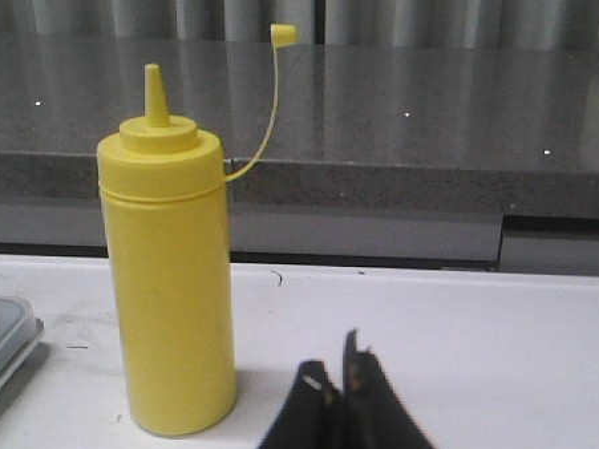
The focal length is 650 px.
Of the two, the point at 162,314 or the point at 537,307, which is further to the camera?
the point at 537,307

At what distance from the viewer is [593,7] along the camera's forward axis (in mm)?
1057

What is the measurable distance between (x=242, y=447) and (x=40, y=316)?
0.21 meters

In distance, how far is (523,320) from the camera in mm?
485

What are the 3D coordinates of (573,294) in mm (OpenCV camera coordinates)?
(221, 56, 522)

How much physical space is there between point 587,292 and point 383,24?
2.298ft

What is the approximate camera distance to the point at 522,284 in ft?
1.76

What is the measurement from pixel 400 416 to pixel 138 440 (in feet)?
1.04

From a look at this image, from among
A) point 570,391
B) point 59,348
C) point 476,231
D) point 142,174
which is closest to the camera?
point 142,174

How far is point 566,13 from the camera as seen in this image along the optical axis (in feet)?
3.43

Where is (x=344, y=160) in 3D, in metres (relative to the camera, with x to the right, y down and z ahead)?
(0.038, -0.054, 0.543)

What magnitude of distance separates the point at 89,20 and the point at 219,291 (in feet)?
3.14

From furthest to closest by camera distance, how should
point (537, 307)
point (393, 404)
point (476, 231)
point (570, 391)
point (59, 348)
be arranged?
point (476, 231) → point (537, 307) → point (59, 348) → point (570, 391) → point (393, 404)

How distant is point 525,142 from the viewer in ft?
1.94

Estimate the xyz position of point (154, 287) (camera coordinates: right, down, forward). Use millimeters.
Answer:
(-73, 32, 336)

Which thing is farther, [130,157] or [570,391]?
[570,391]

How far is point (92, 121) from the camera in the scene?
632 millimetres

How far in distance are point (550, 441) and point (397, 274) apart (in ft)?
0.69

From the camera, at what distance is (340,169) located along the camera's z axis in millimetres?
535

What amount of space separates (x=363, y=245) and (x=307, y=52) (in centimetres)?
55.0

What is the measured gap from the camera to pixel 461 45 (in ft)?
3.56

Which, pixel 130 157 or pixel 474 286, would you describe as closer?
pixel 130 157

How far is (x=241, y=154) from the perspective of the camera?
1.803ft
